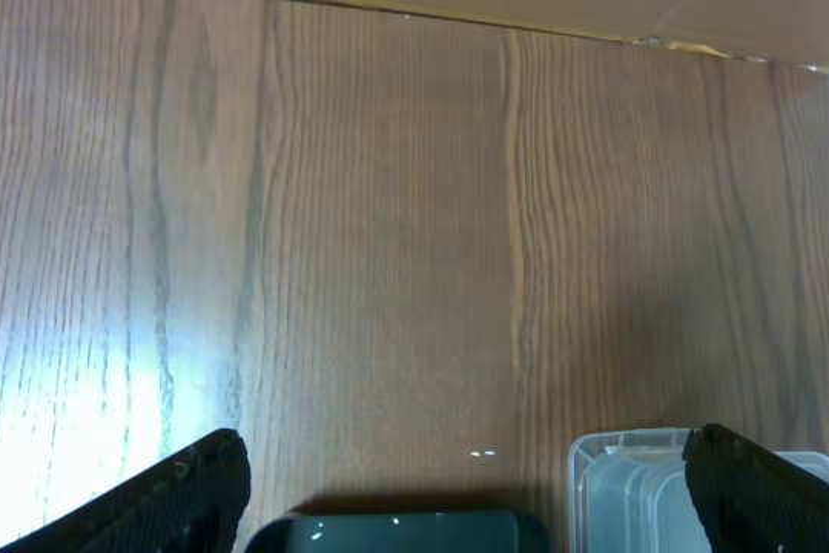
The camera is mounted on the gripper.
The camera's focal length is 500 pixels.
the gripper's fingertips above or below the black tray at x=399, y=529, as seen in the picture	above
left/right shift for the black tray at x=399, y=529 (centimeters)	left 4.3
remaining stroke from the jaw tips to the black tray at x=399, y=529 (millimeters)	155
